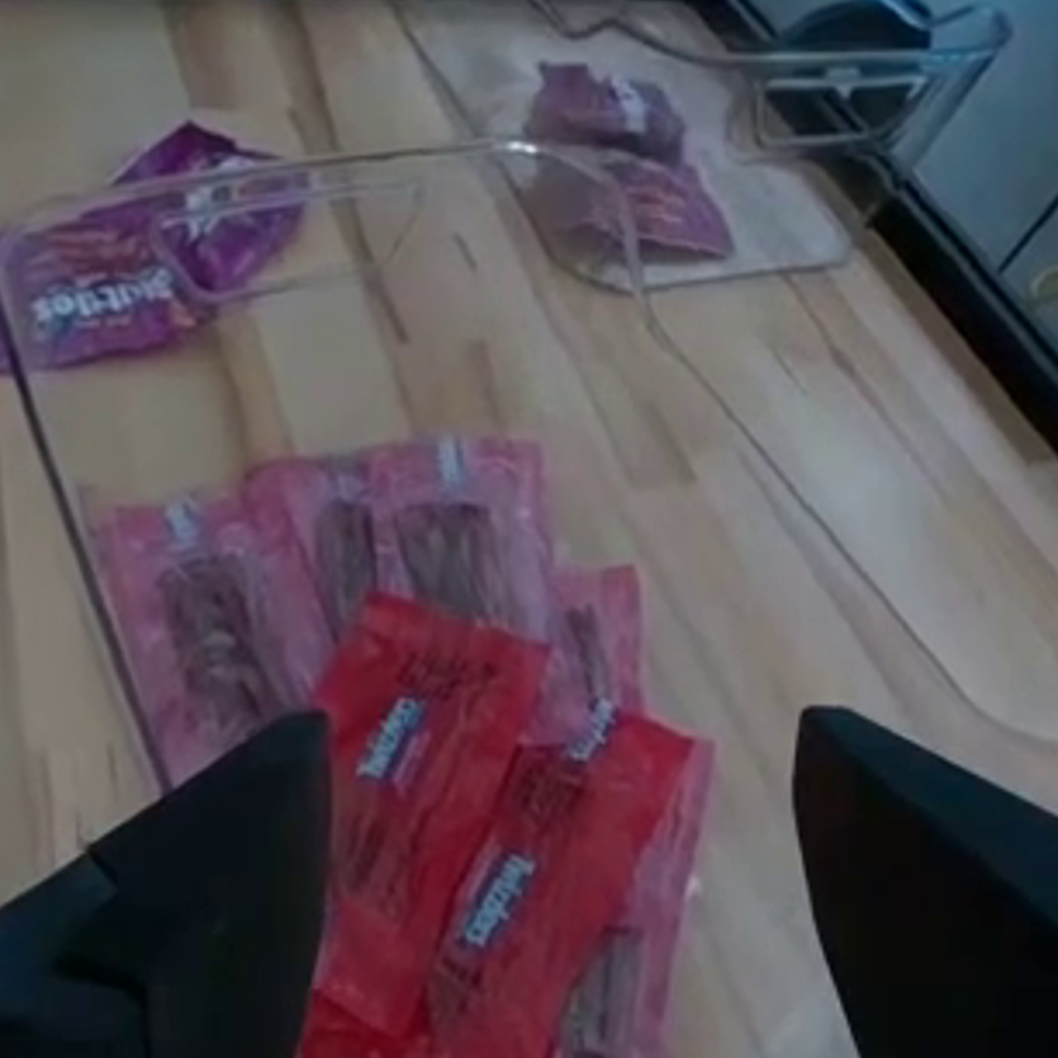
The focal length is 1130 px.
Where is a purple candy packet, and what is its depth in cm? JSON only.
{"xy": [596, 108], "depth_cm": 51.1}
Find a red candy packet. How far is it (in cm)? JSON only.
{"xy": [427, 693], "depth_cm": 29.8}
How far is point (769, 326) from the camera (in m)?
0.456
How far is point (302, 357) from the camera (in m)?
0.400
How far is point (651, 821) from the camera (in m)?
0.288
